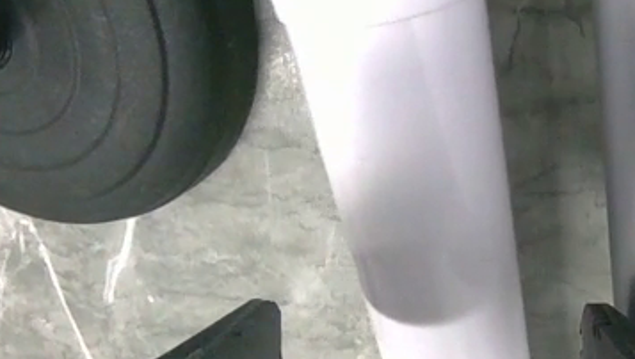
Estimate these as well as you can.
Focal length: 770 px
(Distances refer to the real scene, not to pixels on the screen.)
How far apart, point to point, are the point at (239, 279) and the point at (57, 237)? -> 5.7 cm
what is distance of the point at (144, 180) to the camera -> 19.0 cm
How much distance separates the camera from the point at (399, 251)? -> 14.2 cm
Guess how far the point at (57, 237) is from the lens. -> 23.6 cm
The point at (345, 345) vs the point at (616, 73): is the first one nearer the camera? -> no
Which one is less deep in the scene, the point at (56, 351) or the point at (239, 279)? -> the point at (239, 279)
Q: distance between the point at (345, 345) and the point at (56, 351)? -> 10.5 cm
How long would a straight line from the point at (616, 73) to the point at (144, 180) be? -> 11.5 cm
